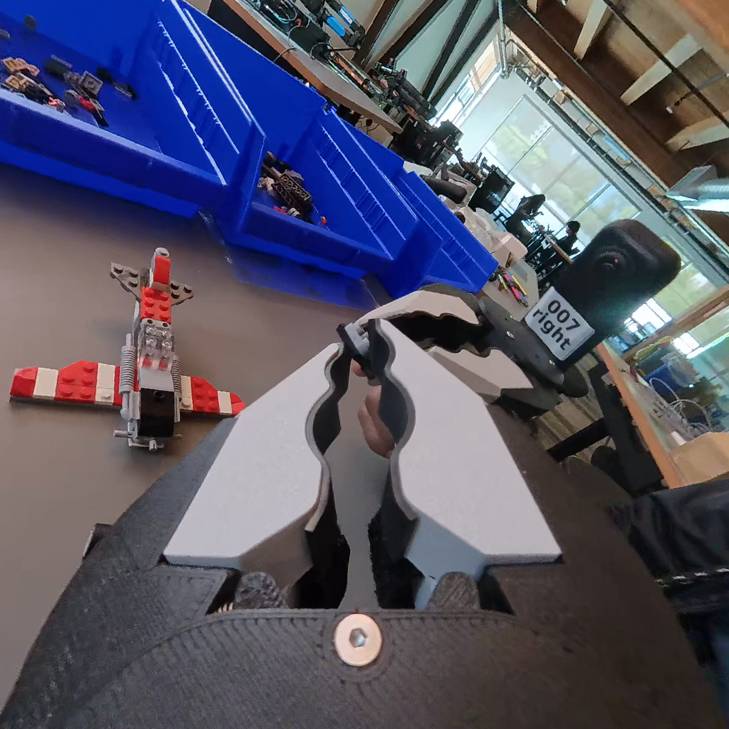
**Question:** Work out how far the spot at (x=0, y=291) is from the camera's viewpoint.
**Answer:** 20.5 centimetres.

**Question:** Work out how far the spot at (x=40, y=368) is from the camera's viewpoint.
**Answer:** 18.4 centimetres.

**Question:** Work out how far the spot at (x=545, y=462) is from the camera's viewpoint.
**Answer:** 8.2 centimetres.

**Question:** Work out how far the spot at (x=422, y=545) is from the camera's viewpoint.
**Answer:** 6.8 centimetres.

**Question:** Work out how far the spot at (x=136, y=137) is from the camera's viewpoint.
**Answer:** 39.1 centimetres.

